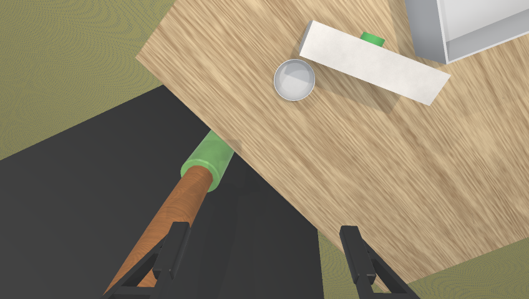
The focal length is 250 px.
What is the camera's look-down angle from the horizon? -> 62°
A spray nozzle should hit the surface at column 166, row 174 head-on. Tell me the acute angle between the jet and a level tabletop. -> 0°
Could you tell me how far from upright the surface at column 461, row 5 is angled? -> 90°
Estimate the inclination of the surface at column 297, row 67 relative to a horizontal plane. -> 0°
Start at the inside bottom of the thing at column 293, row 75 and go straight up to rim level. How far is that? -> 20 mm
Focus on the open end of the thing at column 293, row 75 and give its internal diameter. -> 69 mm
